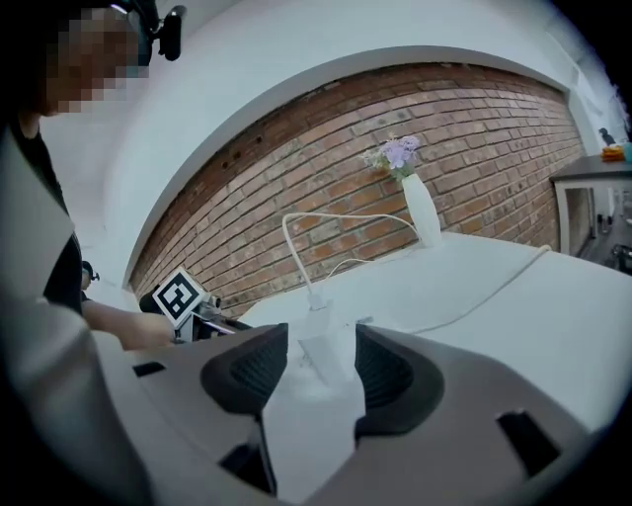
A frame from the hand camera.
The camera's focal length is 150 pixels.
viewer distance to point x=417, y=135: 0.40 m.
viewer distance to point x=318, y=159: 0.49 m.
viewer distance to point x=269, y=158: 0.52 m.
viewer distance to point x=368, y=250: 0.51 m.
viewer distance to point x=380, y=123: 0.42 m.
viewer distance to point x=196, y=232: 0.67 m.
